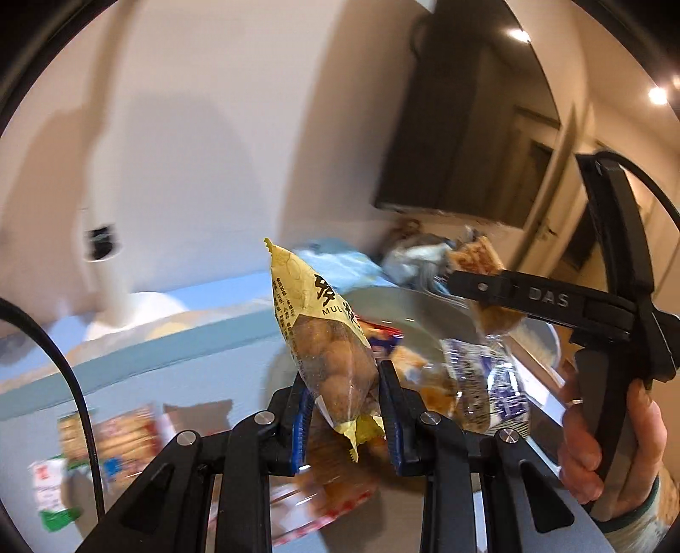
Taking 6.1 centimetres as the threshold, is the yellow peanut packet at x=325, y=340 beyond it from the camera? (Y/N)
Y

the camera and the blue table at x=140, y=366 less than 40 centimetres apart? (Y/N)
Y

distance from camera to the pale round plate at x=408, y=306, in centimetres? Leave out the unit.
35.1

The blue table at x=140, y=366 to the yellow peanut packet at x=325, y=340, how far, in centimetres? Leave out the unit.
23.8

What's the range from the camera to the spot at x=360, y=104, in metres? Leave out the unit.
0.322

